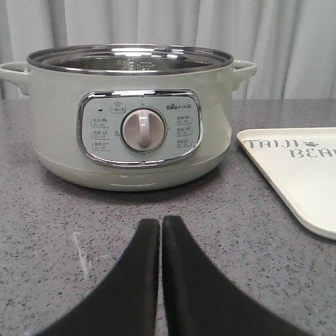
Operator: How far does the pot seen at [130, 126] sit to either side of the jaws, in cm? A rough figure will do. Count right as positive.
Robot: -2
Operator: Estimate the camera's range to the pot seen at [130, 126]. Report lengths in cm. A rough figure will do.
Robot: 31
